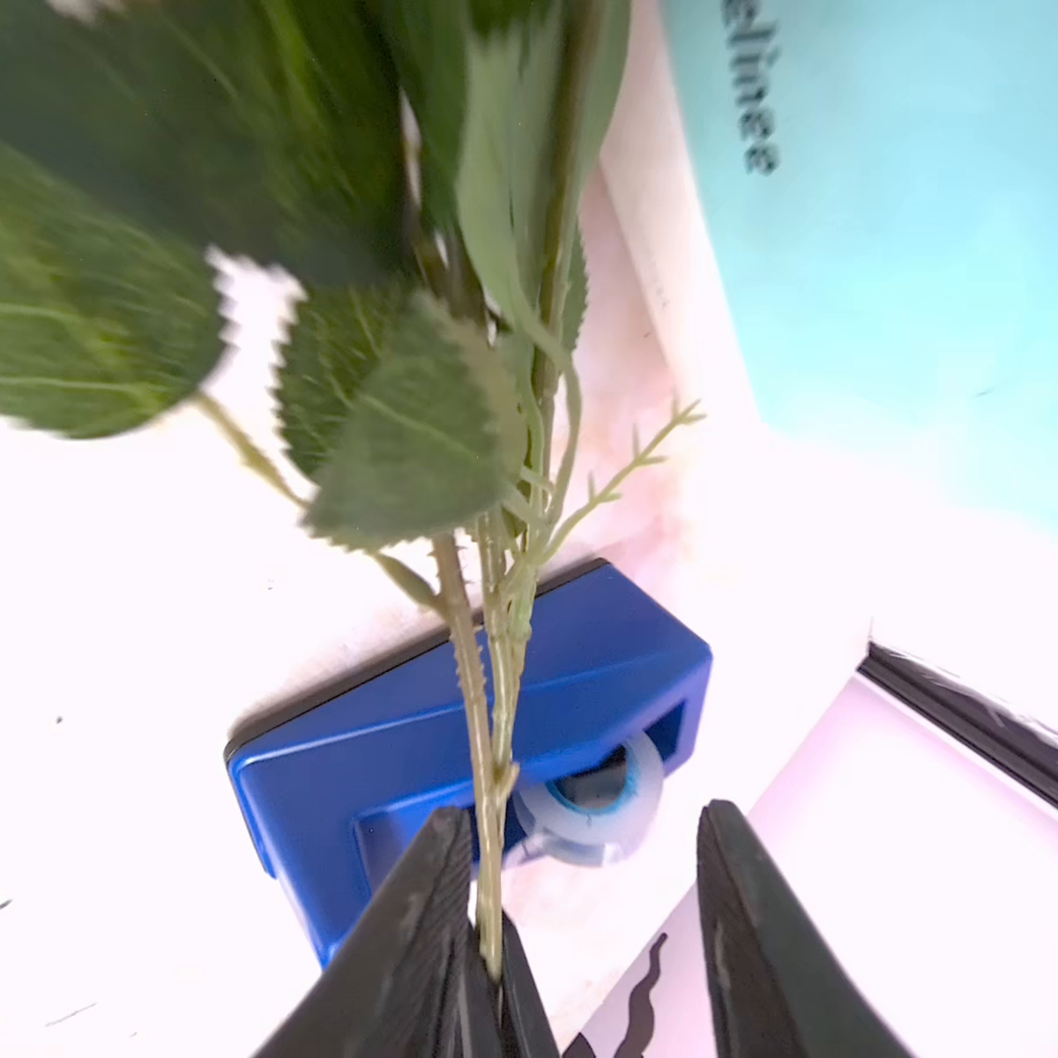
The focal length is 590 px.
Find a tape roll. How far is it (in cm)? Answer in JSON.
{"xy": [585, 817], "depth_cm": 19.6}
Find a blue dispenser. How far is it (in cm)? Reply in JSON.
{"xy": [351, 762], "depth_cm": 17.9}
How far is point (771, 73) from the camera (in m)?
0.118
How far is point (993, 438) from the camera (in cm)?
13.9
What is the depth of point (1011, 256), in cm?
10.9
